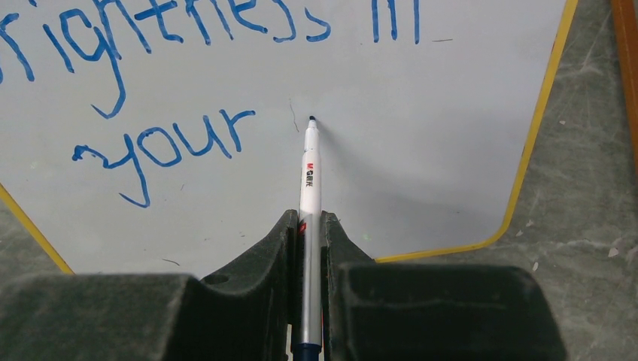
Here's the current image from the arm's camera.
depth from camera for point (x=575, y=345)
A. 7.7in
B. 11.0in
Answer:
B
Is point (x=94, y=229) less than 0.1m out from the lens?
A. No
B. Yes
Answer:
A
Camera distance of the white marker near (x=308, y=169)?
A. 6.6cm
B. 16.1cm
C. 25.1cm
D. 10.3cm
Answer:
B
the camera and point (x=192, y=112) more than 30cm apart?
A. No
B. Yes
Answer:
A
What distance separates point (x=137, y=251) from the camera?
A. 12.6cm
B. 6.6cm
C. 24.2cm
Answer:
C
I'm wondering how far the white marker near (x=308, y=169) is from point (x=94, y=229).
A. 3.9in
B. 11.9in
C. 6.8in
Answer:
C
